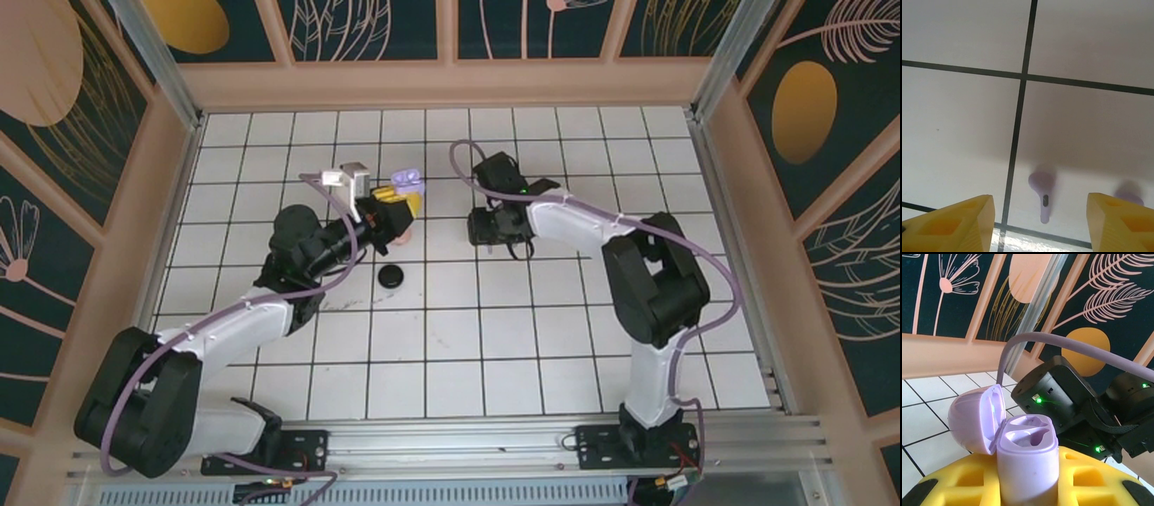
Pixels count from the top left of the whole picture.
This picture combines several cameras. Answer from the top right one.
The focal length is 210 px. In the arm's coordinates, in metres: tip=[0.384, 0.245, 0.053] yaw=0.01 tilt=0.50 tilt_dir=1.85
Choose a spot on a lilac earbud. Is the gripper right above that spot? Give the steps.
Lilac earbud: pixel (1042, 193)
Spot straight below the gripper: (1048, 183)
Error right in the picture ~ -0.004 m
Error up in the picture ~ -0.006 m
Picture right, in the arm's axes = (cos(yaw), sin(yaw)) = (cos(0.01), sin(0.01)) = (1.000, 0.010)
Picture up, in the arm's axes = (-sin(yaw), cos(yaw)) = (-0.010, 1.000)
Move = error right * picture right + error up * picture up = -0.004 * (1.000, 0.010) + (-0.006) * (-0.010, 1.000) = (-0.004, -0.006) m
Target = tip + move = (0.384, 0.245) + (-0.004, -0.006) = (0.380, 0.239) m
Length of the move = sqrt((-0.004)**2 + (-0.006)**2) = 0.007 m
Lined up (within 0.02 m)? 0.007 < 0.02, so yes
